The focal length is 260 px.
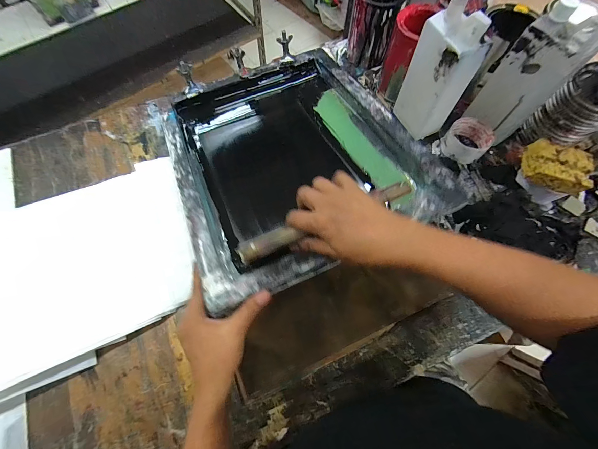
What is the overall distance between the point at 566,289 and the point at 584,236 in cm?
36.0

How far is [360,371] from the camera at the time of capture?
42.3cm

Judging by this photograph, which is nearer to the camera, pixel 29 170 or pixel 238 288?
pixel 238 288

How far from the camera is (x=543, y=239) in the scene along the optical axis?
40.2cm

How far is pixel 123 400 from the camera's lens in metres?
0.408

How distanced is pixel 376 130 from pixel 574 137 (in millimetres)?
356

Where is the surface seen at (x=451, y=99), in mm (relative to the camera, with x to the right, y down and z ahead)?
(272, -224, 474)

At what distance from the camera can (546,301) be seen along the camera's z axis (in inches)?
10.20

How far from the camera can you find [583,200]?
0.507 m

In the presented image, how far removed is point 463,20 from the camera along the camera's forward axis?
0.390 m

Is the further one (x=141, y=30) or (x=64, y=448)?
(x=141, y=30)

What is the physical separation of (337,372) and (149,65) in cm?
162.2

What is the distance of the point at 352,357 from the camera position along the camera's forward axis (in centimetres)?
42.8

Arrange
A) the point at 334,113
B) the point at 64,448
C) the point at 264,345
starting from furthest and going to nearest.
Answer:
the point at 264,345
the point at 334,113
the point at 64,448

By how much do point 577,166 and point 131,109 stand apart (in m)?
0.910

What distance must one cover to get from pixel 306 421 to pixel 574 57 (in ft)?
2.190

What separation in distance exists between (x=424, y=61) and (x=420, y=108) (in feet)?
0.256

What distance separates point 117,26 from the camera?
1.259 metres

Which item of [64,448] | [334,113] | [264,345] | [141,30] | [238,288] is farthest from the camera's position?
[141,30]

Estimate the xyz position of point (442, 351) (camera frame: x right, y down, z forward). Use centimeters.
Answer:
(23.3, 20.7, 43.1)

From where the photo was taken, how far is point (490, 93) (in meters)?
0.499

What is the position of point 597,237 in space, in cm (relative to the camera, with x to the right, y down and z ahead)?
(55.9, 2.4, 49.6)

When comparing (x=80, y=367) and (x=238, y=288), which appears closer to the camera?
(x=238, y=288)
